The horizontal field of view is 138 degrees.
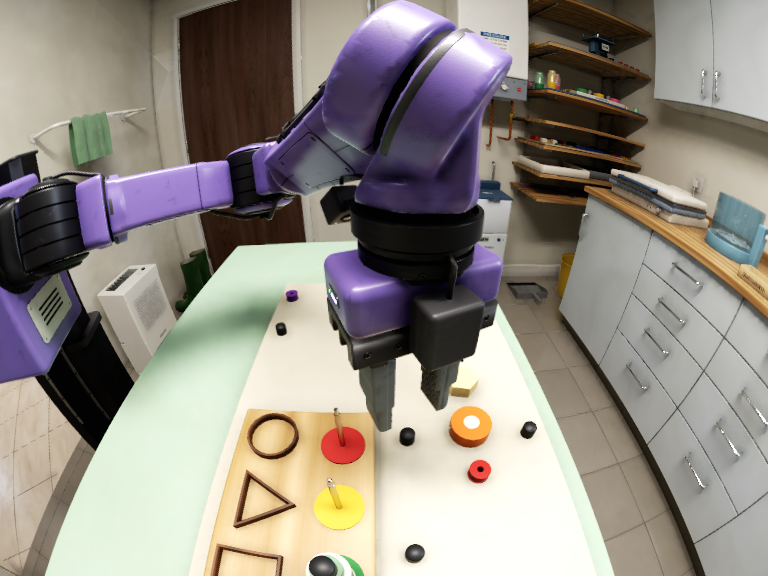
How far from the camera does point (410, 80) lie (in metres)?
0.098

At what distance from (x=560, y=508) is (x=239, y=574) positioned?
0.307 m

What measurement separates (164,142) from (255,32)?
0.963 metres

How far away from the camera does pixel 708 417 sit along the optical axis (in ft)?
1.987

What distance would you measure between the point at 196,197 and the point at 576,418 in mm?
1556

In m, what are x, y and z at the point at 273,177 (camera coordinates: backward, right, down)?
(-0.304, -0.114, -0.114)

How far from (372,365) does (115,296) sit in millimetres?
1533

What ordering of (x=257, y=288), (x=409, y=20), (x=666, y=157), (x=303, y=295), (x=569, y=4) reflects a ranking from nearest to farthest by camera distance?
(x=409, y=20) < (x=303, y=295) < (x=257, y=288) < (x=569, y=4) < (x=666, y=157)

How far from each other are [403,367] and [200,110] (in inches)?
83.10

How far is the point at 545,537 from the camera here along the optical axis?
211 mm

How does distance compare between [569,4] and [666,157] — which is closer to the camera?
[569,4]

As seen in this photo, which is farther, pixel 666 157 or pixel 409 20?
pixel 666 157

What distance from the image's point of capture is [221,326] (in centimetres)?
51.8

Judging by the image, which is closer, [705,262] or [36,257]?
[36,257]

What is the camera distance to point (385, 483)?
0.280 m

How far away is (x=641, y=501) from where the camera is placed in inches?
30.13

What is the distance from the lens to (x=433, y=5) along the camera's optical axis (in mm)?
1341

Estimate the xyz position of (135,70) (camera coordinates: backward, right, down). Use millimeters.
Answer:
(-1239, -1562, -1367)

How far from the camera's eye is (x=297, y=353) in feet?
1.470

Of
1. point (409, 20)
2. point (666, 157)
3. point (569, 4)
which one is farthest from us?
point (666, 157)

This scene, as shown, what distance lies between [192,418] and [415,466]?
29.1 centimetres

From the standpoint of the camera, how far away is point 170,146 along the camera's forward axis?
1706 mm

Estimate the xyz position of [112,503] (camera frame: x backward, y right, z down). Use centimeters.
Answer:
(-21.5, -31.9, 25.3)
